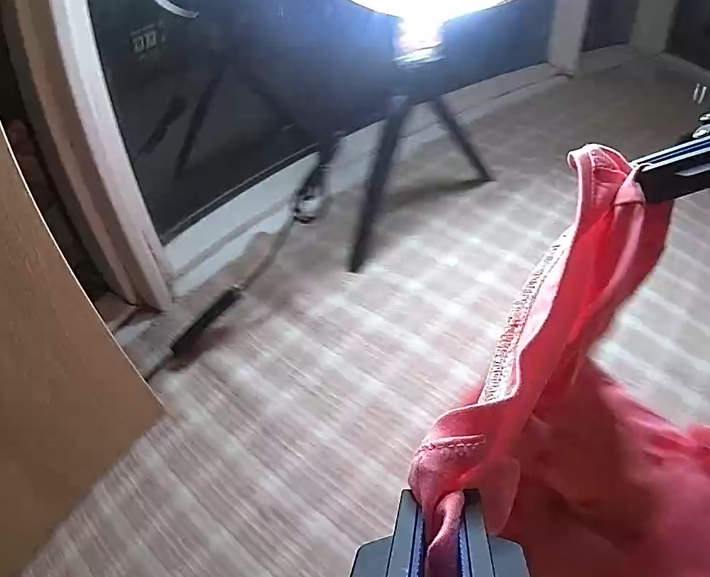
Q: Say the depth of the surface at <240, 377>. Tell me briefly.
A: The camera is 33.0 cm from the surface at <240, 377>.
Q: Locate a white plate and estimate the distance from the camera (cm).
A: I can't tell, because I don't see any white plate.
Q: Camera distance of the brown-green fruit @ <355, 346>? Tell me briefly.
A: I can't tell, because I don't see any brown-green fruit.
